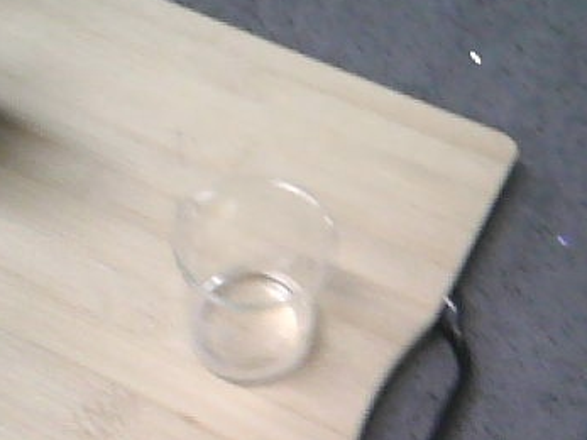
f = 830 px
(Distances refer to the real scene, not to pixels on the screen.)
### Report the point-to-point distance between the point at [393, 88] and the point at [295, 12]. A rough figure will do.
66 millimeters.

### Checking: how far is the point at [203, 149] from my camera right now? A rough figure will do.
342 millimeters.

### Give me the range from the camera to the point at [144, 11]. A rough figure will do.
385 millimeters.

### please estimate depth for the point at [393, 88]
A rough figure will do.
392 millimeters.

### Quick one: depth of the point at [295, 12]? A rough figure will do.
417 millimeters.

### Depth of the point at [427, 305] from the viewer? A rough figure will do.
304 millimeters.

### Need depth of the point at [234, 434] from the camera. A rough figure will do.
271 millimeters.

